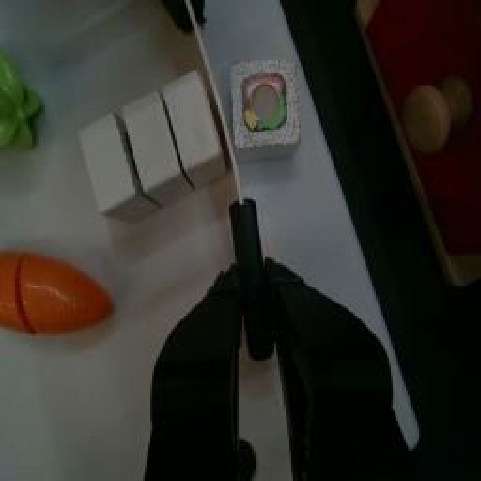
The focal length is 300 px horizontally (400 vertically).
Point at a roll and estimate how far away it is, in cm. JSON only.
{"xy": [151, 151], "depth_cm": 16.1}
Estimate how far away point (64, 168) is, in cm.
21.6
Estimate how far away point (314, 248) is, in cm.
19.8
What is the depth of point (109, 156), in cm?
16.2
